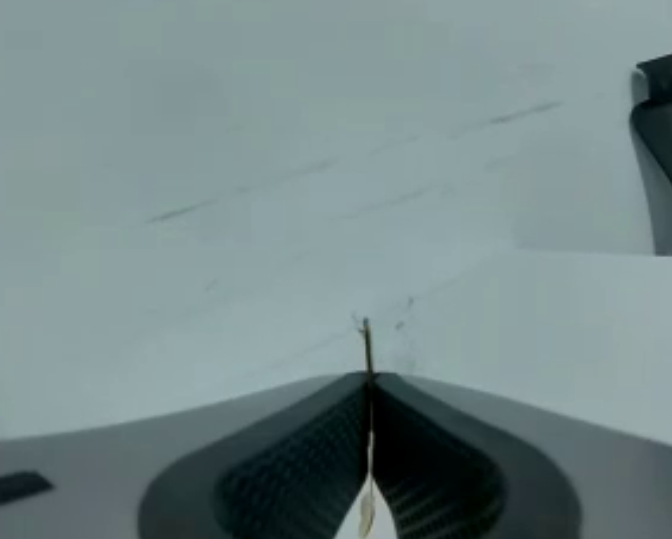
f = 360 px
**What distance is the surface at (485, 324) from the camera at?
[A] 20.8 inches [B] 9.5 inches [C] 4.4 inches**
A

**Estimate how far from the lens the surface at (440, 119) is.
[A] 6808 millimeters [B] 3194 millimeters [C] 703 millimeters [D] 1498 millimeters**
C

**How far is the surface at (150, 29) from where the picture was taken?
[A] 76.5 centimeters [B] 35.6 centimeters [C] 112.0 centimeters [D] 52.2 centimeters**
D

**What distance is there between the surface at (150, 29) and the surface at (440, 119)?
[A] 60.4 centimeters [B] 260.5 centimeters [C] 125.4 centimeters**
A

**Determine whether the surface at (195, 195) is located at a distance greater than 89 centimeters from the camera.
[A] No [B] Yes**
A

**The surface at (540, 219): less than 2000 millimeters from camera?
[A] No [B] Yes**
B

